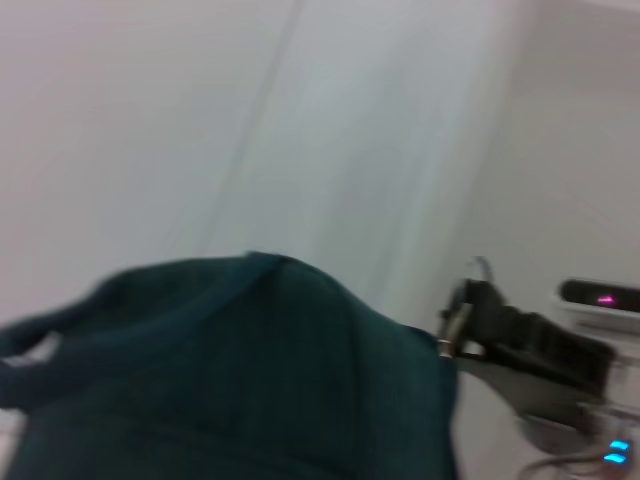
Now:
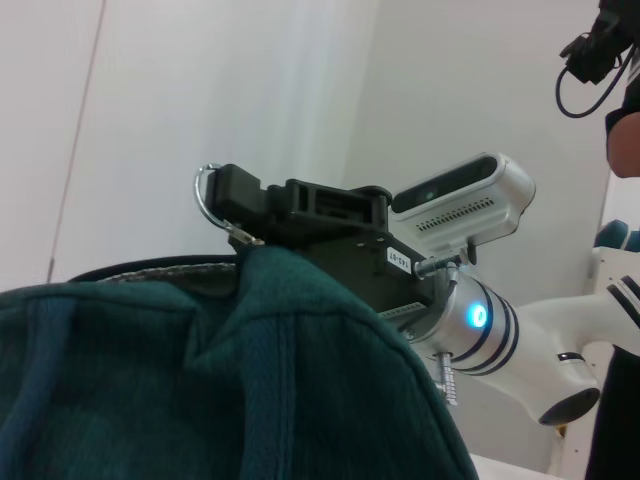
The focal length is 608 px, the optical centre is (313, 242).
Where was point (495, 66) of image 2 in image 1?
[616, 182]
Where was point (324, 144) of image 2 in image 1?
[432, 231]
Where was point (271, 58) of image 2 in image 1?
[398, 149]
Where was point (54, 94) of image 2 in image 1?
[219, 163]
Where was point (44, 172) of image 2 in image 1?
[197, 226]
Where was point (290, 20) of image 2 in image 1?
[421, 117]
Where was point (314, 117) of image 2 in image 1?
[427, 205]
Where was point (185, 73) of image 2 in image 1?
[323, 155]
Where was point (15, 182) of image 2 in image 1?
[174, 231]
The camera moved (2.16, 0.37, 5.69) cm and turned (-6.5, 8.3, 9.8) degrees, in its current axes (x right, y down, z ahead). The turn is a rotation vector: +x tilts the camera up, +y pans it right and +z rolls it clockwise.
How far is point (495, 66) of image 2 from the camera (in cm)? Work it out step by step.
In image 1: (616, 182)
Lens distortion: small
Without the rotation = (616, 182) rotated by (6.5, -8.3, -9.8) degrees = (499, 75)
Parallax in y = 75 − 66 = 9 px, too small to triangulate
Estimated depth ≈ 140.2 cm
